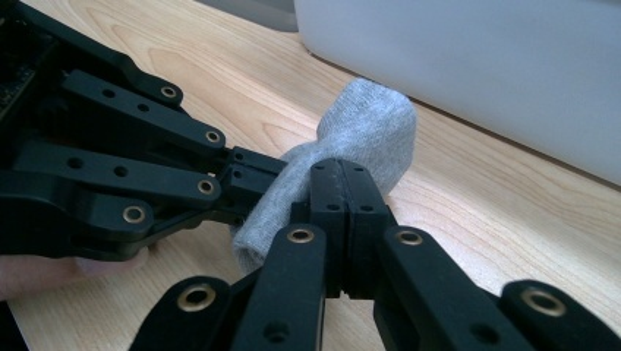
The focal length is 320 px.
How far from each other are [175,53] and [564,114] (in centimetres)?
24.0

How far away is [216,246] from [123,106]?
0.070m

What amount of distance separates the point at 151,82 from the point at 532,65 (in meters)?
0.150

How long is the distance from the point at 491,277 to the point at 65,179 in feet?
0.477

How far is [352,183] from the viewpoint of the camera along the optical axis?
0.082 metres

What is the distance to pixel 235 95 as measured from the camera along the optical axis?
0.662 ft

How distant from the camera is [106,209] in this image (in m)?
0.078

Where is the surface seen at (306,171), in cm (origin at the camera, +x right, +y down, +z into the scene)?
(-0.1, -0.1, 9.1)

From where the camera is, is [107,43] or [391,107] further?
[107,43]

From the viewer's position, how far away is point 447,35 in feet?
0.479

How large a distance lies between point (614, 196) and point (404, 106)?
12.2cm

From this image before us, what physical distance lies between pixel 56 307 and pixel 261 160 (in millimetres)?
105

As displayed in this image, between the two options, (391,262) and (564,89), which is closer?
(391,262)

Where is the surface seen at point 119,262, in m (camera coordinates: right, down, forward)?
(-0.055, 0.025, 0.091)

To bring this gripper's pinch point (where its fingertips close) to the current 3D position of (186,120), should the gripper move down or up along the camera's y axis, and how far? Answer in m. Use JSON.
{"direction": "up", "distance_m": 0.025}

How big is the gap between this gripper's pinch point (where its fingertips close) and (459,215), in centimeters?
6.7

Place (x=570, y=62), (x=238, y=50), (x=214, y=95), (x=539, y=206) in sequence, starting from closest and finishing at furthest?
(x=570, y=62), (x=539, y=206), (x=214, y=95), (x=238, y=50)

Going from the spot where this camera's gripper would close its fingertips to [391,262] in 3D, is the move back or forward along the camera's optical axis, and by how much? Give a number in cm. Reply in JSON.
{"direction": "back", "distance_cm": 4.8}

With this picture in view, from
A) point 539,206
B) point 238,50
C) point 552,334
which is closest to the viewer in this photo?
point 552,334

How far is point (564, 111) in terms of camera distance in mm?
135

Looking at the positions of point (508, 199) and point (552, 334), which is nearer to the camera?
point (552, 334)

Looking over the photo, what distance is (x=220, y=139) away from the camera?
0.368 ft

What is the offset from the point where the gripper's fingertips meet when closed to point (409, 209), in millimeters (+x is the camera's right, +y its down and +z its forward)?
(37, 9, 33)

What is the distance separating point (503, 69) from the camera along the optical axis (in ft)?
0.460

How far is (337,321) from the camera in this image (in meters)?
0.120

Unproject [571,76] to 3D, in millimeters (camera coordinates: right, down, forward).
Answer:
(103, -39, 124)

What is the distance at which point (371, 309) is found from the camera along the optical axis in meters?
0.122
